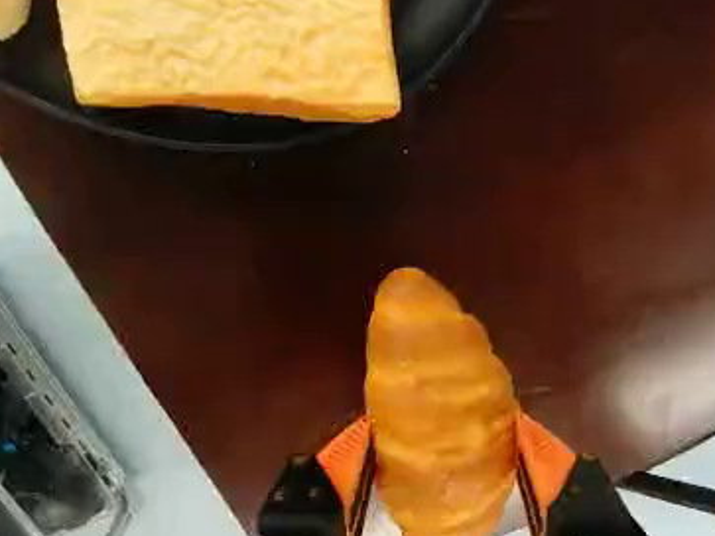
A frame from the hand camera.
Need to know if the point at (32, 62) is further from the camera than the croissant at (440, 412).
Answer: yes
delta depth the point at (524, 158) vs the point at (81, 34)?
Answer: 1.8 inches
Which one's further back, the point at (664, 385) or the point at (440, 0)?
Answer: the point at (664, 385)
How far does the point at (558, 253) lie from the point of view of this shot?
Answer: 9.2 inches
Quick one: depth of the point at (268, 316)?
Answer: 8.9 inches
